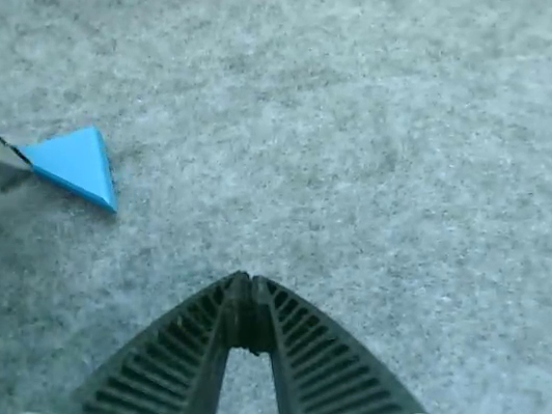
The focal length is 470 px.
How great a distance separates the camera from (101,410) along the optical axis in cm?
8.0

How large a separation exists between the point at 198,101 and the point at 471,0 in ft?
0.405

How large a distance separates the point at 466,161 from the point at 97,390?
143 mm

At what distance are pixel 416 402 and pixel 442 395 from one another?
72 mm

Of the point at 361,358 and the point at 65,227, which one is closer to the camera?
the point at 361,358

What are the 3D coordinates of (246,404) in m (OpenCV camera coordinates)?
(-0.009, 0.061, 0.146)

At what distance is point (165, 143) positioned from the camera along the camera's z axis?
0.177 meters

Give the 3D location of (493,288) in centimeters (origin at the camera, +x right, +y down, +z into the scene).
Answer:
(7.2, 2.7, 15.6)

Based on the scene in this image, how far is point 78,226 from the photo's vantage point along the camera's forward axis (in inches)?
6.54

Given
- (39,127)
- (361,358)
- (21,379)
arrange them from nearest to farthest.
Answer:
(361,358) → (21,379) → (39,127)

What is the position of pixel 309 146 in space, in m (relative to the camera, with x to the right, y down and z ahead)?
(0.013, -0.023, 0.175)

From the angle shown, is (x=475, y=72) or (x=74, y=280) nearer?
(x=74, y=280)

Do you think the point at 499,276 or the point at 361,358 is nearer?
the point at 361,358

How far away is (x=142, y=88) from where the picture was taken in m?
0.186

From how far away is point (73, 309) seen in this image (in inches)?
6.13

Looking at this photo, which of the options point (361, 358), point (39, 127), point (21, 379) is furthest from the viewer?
point (39, 127)

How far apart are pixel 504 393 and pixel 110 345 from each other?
0.124 m

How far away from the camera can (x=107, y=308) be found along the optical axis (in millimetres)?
155

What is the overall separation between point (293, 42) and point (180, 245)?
0.096 m

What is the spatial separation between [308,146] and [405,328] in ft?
0.237

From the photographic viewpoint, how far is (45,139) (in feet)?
0.588

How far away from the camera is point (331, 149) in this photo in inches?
6.87

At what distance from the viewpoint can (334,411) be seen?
8.2 cm
